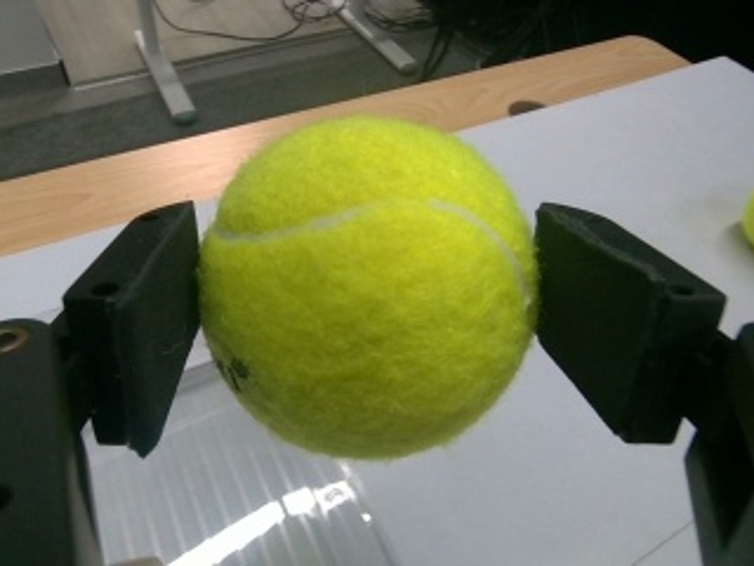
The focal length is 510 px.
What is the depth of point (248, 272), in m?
0.07
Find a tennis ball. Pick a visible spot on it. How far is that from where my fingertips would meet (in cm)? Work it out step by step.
Where the fingertips would meet: pixel (354, 260), depth ≈ 10.8 cm
Tennis ball: pixel (368, 270), depth ≈ 6.7 cm
Ahead = object depth - fingertip depth = 6.7 - 10.8 = -4.1 cm
Right of the fingertips ≈ 0.0 cm
Down from the fingertips ≈ 0.3 cm
Distance = √(ahead² + right² + down²) = √((-4.1)² + 0.0² + 0.3²) = 4.1 cm
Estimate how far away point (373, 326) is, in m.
0.07
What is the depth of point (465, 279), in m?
0.07
